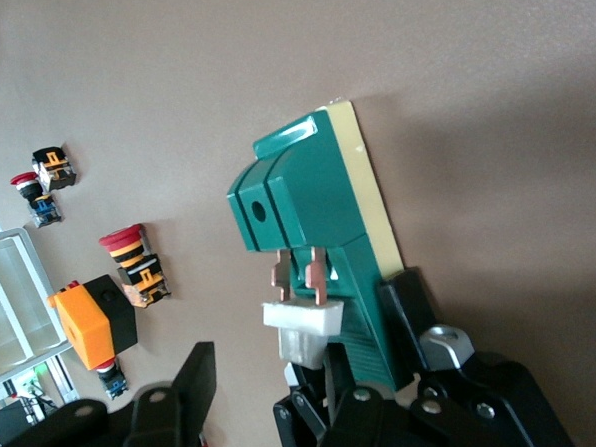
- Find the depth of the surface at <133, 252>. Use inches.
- Approx. 13.9 inches.
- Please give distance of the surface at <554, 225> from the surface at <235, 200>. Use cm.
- Approx. 11.5 centimeters.
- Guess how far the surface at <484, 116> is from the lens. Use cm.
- Approx. 12.8 centimeters.
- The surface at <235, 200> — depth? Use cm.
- Approx. 16.1 centimeters.
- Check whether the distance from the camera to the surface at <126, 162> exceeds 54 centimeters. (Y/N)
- N.
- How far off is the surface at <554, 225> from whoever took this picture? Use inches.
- Approx. 4.9 inches.
